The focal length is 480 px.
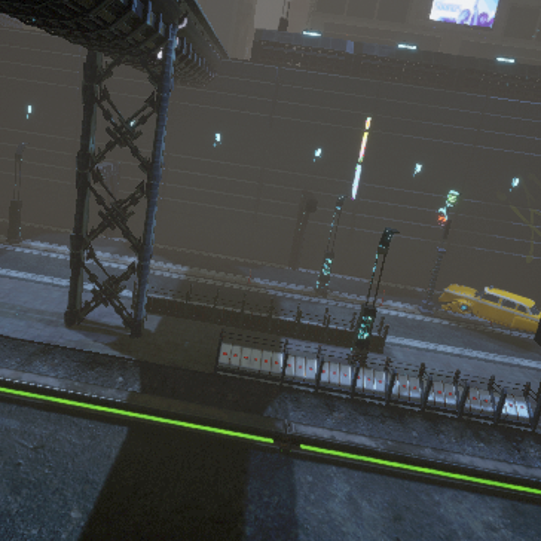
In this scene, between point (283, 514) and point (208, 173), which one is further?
point (208, 173)

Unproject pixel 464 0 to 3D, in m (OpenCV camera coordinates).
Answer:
(15.98, -22.67, 39.52)

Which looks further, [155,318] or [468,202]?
[468,202]

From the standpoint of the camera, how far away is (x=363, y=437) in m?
15.7

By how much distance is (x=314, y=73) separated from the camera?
27.3 meters

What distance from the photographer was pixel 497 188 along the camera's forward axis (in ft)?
97.3

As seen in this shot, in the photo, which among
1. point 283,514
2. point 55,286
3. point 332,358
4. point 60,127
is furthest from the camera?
point 60,127

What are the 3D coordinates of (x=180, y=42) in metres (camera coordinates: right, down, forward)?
(-3.28, -8.26, 16.16)

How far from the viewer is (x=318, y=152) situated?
94.2ft

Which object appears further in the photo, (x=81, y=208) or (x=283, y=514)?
(x=81, y=208)

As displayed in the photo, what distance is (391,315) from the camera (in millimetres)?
25535

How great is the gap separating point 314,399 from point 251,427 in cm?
281

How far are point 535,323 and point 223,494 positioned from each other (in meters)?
17.7

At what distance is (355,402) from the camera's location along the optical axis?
56.0 feet

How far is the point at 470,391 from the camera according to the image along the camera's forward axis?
17799 millimetres

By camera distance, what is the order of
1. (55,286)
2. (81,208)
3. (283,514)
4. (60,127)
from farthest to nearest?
(60,127), (55,286), (81,208), (283,514)

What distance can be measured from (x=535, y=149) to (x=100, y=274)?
2554cm

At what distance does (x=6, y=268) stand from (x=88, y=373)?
9418 millimetres

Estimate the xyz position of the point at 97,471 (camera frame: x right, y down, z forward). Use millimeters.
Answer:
(-4734, 5355, 12978)

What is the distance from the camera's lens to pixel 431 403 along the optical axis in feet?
57.1

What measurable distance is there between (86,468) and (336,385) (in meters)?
8.45

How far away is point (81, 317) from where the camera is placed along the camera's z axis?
17770mm

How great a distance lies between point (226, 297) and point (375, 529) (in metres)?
12.6
